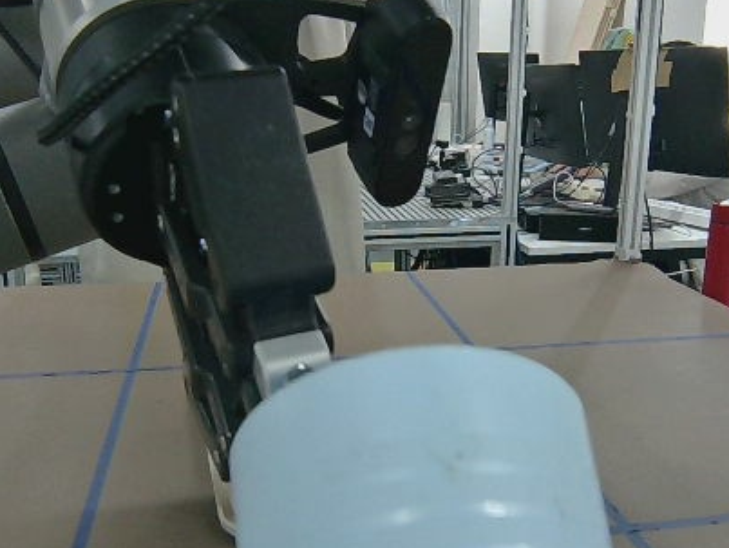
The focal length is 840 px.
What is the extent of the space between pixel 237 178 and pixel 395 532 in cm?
11.0

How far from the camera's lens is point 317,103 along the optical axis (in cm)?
34.4

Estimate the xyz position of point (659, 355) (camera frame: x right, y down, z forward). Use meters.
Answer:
(0.346, 0.096, 0.977)

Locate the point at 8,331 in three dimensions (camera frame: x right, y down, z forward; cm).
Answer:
(-45.6, 7.4, 107.4)

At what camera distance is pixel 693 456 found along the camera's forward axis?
725 millimetres

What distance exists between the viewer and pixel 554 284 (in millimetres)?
1290

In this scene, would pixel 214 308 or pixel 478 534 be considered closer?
pixel 478 534

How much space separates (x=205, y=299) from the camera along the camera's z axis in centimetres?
26.6

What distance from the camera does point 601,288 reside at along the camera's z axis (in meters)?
1.263

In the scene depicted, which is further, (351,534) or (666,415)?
(666,415)

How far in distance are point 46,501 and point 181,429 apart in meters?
0.155

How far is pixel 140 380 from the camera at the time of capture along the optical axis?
0.911 meters

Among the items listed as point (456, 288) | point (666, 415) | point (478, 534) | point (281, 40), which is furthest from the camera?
point (456, 288)

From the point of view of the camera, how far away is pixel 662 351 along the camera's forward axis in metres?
0.991

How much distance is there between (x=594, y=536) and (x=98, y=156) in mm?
217

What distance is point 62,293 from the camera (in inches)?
49.07

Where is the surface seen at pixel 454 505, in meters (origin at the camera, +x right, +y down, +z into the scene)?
(0.017, 0.044, 0.156)

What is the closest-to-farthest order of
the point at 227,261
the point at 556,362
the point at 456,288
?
the point at 227,261
the point at 556,362
the point at 456,288

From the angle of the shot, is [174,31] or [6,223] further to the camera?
[6,223]

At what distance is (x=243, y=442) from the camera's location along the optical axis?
18.9 centimetres

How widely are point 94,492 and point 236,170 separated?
524mm

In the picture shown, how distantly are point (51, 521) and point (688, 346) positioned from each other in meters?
0.737

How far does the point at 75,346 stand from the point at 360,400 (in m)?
0.920
